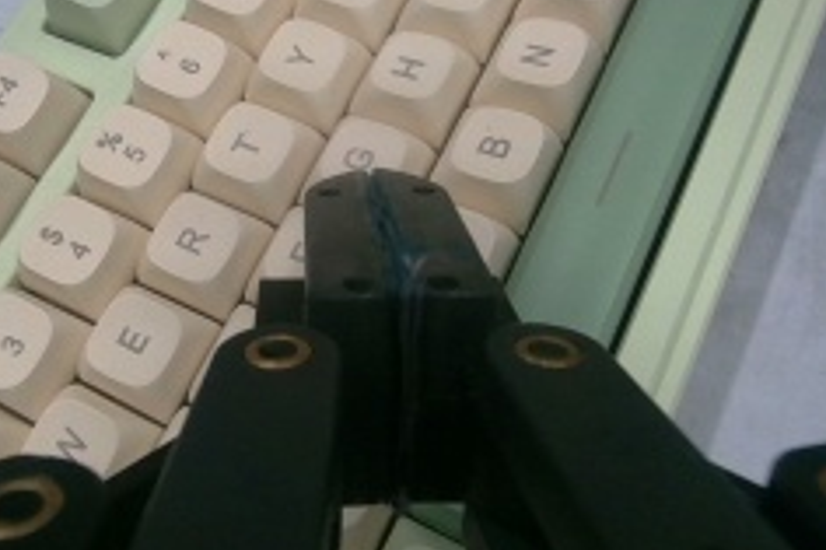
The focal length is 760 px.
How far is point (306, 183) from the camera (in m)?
0.126
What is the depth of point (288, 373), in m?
0.074
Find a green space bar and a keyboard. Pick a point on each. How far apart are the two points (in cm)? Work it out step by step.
Green space bar: pixel (582, 253), depth ≈ 11.2 cm
Keyboard: pixel (516, 33), depth ≈ 12.8 cm
Offset in the image plane ≈ 3.8 cm
Depth offset = 12.8 − 11.2 = 1.6 cm
Straight-line distance = √(offset in the image plane² + depth offset²) = √(3.8² + 1.6²) = 4.1 cm
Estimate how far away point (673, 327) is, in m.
0.113
